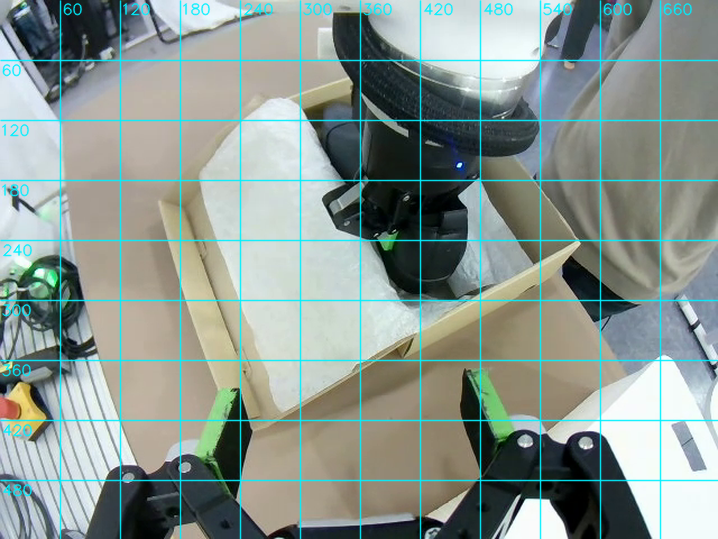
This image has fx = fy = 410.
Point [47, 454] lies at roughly 518 mm from the camera.
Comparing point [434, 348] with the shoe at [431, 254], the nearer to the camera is the shoe at [431, 254].
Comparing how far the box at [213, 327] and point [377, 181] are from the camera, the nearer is point [377, 181].
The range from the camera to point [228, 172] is 493 mm.
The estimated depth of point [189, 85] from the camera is 663 mm.
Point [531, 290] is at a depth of 494 mm.
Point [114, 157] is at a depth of 598 mm.
